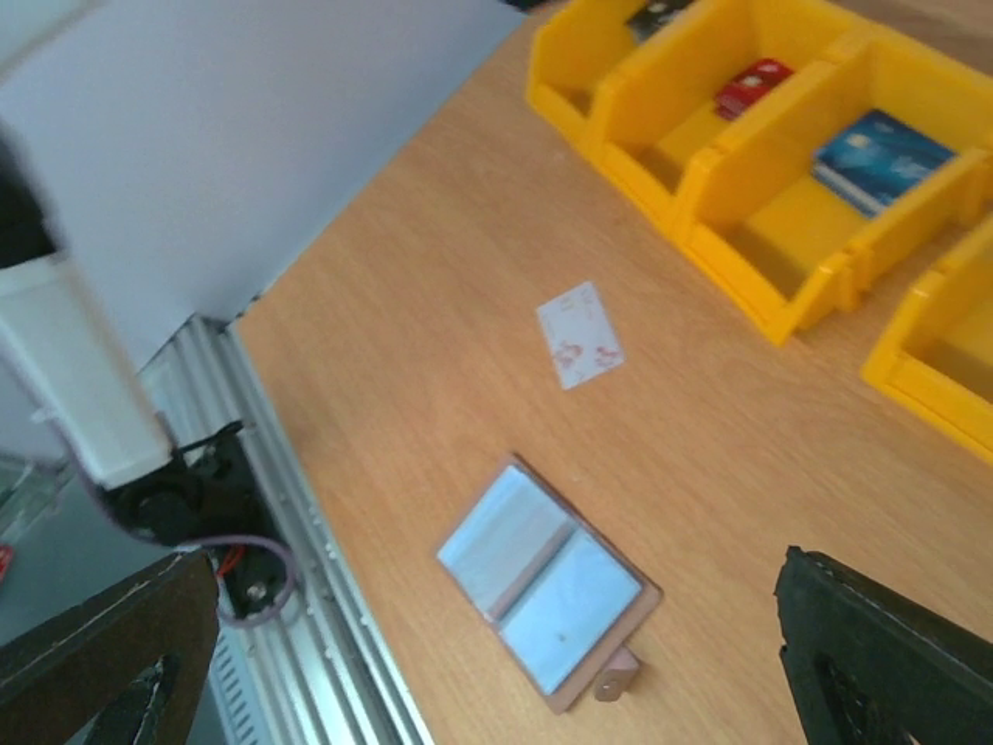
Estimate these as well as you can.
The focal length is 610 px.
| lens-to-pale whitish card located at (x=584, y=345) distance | 49.6 cm |
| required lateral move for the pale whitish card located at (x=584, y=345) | right |
